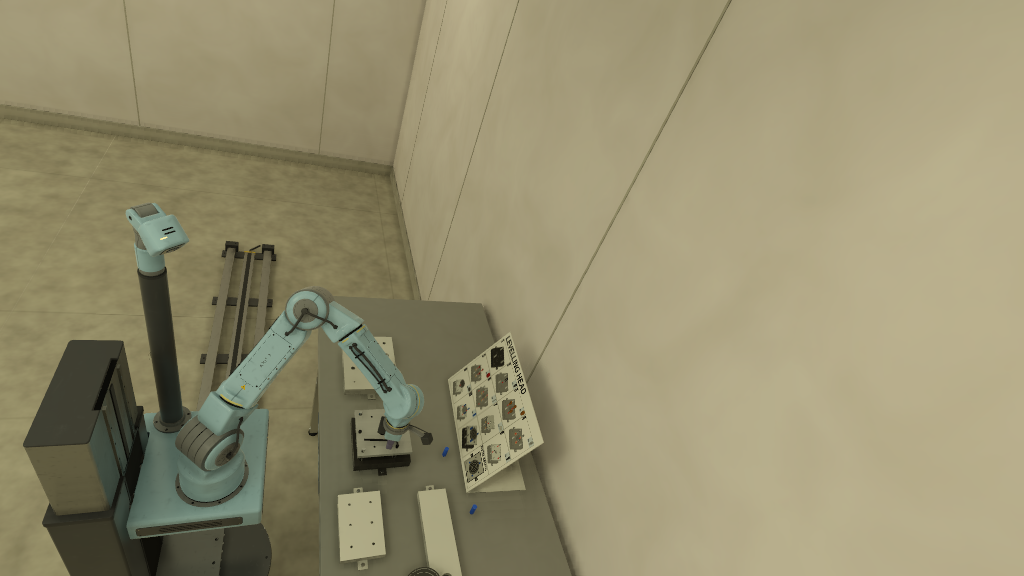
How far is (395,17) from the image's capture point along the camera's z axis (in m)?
3.591

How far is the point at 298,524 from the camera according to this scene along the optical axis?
81.69 inches

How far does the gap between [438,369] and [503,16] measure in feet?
5.051

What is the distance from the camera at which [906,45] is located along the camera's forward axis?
2.409 feet

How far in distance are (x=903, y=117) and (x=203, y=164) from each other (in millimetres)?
4124

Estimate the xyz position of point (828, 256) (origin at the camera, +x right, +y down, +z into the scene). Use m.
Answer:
(0.514, -0.051, 0.821)

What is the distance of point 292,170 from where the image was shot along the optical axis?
13.083ft

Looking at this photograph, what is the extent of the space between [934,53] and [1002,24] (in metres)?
0.073

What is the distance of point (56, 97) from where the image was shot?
3364 mm

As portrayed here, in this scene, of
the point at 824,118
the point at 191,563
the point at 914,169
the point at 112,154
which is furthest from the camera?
the point at 112,154

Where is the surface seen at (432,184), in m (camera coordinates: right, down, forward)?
(-0.491, -0.639, 3.120)

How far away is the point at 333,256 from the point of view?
3381mm

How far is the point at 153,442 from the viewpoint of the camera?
1.356 m

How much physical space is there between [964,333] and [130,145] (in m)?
4.518

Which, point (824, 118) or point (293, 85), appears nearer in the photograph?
point (824, 118)

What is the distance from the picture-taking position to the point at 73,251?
8.968 ft

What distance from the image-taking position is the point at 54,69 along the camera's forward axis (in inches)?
128.32

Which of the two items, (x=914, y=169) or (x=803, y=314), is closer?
(x=914, y=169)

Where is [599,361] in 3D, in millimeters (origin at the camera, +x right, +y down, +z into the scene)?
(240, 202, 1388)

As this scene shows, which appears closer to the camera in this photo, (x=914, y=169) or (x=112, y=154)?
(x=914, y=169)

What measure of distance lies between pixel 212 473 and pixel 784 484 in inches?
49.77

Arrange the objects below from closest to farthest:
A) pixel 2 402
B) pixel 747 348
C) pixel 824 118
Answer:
pixel 824 118
pixel 747 348
pixel 2 402

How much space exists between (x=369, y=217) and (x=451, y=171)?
131.9cm
